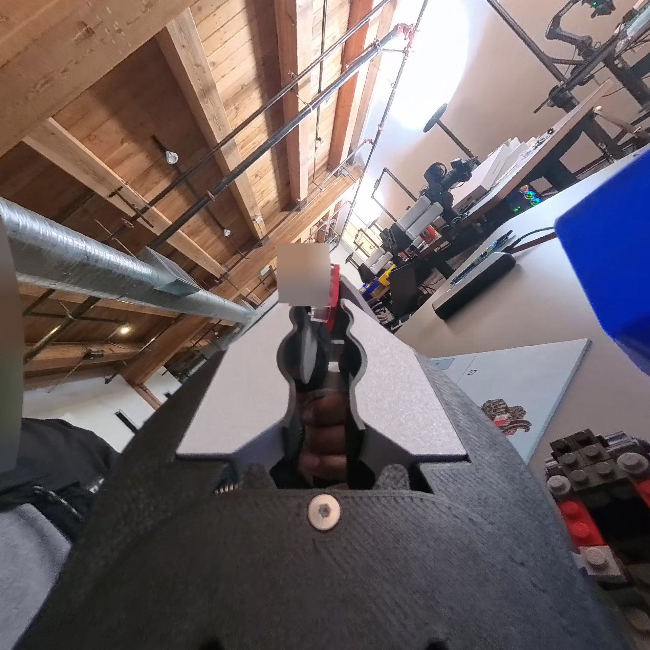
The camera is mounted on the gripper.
I'd like the distance from the camera to point <197, 74>. Use meters. Leave out the unit. Answer: 2.3
What's the distance from my viewpoint to point <601, 21>? Use meters. Leave out the unit. Answer: 2.2
Say the depth of point <23, 230>. Use meters. Leave out the unit. Answer: 1.6
the depth at point <429, 17>? Use meters. Leave out the unit. Answer: 3.2
Under 0.1 m from the camera, point <209, 472>? (yes/no) Answer: yes
